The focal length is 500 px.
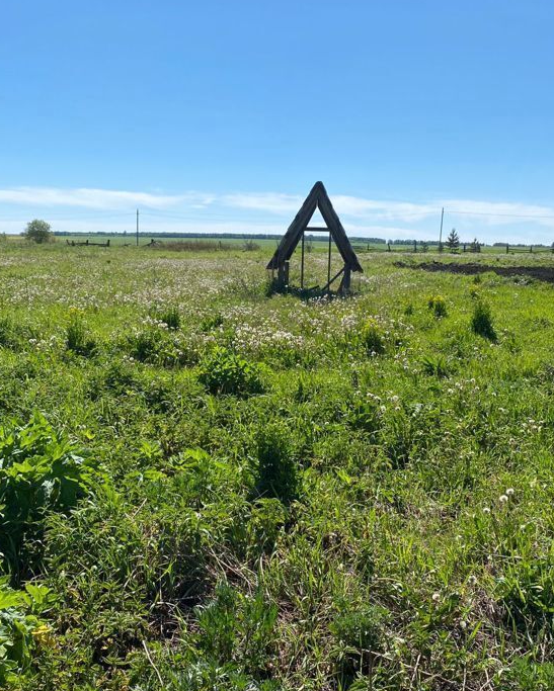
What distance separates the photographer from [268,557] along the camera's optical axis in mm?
3845

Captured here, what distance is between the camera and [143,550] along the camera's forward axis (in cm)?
371

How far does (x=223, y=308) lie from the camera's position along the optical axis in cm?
1266

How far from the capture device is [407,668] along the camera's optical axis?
2.90m

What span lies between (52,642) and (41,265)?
83.9ft

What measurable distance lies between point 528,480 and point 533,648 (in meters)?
1.93

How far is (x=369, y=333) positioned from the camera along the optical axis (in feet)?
31.0

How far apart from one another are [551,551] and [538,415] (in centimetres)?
293

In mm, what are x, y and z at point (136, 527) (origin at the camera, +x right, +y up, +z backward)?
(-1034, -1335, -3793)

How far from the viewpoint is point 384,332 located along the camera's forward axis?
9.70 meters

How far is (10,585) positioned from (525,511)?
3928 mm

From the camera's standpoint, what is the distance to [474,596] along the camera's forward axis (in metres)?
3.41

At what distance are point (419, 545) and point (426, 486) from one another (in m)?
1.05

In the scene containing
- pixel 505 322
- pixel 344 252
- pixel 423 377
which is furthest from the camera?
pixel 344 252

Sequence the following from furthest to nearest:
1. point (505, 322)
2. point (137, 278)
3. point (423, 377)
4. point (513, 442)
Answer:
point (137, 278) → point (505, 322) → point (423, 377) → point (513, 442)

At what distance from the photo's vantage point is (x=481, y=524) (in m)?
4.01

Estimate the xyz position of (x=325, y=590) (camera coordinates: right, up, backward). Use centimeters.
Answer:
(34, -167, -351)

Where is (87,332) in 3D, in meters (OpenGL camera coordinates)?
(-3.42, 0.25, -9.08)

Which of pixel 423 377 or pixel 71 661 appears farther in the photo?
pixel 423 377

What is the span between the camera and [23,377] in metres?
7.13

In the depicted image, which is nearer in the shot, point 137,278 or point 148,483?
point 148,483

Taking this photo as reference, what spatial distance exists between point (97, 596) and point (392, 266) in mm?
30333

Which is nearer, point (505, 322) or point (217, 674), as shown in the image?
point (217, 674)
